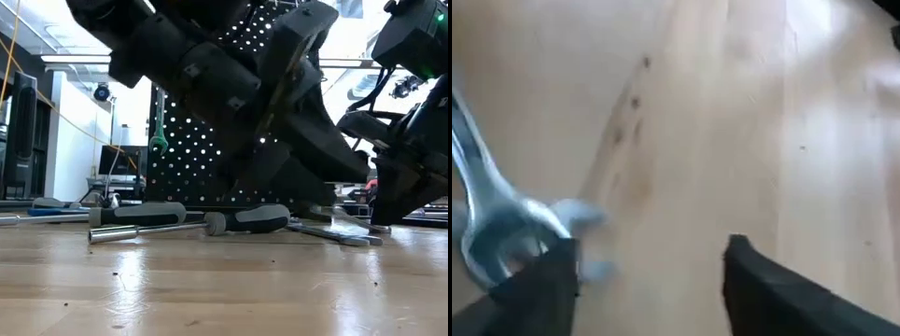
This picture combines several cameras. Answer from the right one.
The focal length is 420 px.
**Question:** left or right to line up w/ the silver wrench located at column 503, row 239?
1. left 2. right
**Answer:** 1. left

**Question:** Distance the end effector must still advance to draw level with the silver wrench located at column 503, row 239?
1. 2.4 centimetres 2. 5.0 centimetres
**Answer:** 1. 2.4 centimetres

